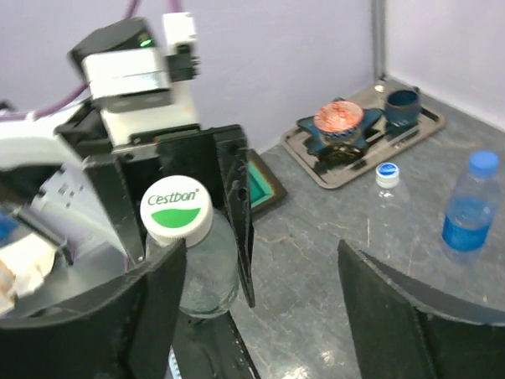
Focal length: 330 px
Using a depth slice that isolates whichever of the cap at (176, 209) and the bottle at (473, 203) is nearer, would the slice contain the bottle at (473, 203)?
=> no
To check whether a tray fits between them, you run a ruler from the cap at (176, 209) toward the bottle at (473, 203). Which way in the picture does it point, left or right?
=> right
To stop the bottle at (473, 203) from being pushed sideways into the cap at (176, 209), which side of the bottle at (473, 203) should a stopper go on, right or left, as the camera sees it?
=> left
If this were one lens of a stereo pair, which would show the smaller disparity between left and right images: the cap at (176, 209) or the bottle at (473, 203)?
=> the bottle
